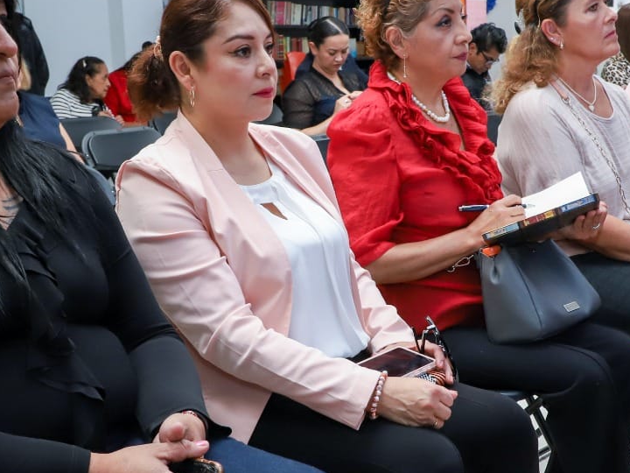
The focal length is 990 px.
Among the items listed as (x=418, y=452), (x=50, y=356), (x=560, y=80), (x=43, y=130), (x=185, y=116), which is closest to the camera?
(x=50, y=356)

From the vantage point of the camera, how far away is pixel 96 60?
697cm

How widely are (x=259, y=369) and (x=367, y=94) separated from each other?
2.47 feet

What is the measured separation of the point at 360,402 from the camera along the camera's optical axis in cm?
150

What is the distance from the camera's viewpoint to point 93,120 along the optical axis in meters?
5.34

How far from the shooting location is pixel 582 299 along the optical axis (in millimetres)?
1974

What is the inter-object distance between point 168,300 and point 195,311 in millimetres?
51

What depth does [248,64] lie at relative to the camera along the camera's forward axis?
5.61 ft

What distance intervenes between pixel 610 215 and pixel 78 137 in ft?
11.3

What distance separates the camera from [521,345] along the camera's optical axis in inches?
76.0

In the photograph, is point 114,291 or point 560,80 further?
point 560,80

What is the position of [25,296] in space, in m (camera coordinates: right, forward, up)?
(-0.35, 1.19, -0.07)

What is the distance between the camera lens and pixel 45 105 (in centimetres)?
388

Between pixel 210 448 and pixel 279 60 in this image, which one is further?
pixel 279 60

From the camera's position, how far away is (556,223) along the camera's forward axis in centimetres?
188

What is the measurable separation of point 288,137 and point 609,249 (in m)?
0.90

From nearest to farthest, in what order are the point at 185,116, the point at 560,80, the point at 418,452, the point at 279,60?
the point at 418,452, the point at 185,116, the point at 560,80, the point at 279,60

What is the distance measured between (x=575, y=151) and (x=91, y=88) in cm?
530

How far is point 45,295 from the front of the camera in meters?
1.24

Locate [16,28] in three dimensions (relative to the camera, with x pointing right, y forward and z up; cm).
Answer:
(-42, 142, 29)

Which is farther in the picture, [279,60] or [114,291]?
[279,60]

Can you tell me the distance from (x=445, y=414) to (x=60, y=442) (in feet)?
2.05

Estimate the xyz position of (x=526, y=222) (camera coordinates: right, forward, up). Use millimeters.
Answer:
(396, 1864, 26)
